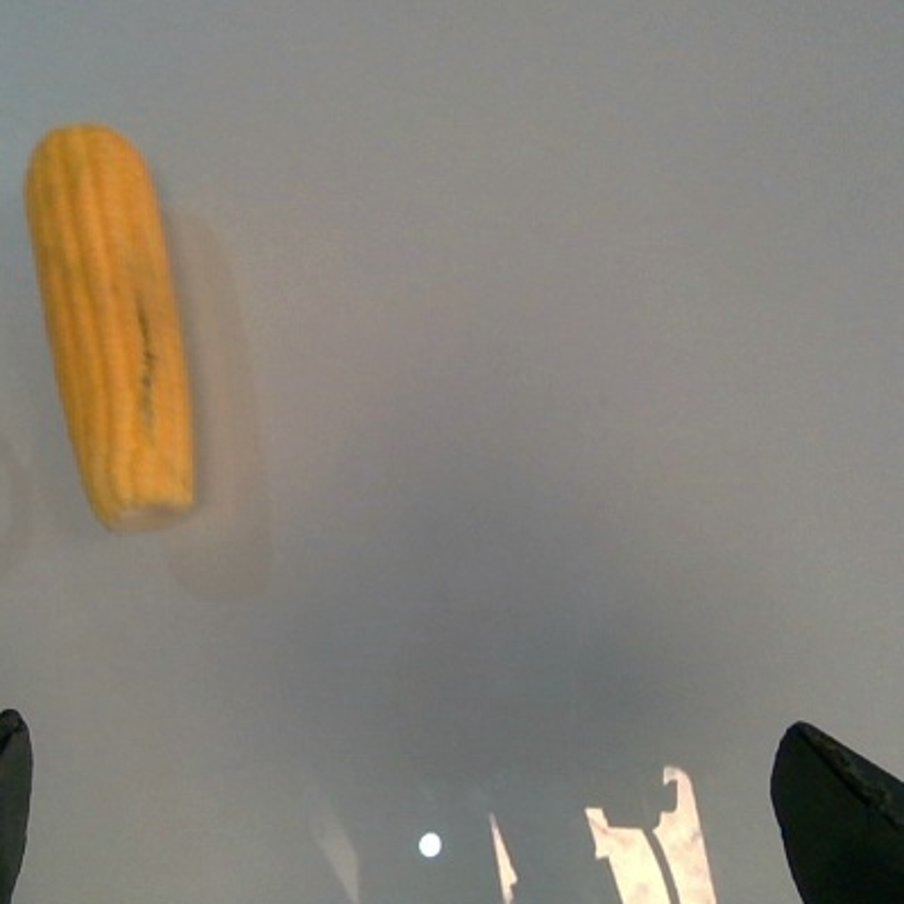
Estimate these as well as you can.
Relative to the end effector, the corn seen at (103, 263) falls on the left.
